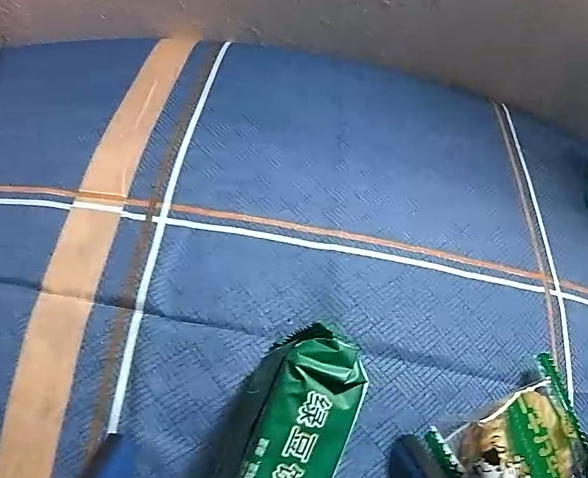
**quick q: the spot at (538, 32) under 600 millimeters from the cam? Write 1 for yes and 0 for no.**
1

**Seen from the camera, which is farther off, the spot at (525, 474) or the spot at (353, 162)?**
The spot at (353, 162).

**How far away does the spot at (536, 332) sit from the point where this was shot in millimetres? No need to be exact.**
186 millimeters.

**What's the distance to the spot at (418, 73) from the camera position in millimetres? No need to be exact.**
288 millimeters.

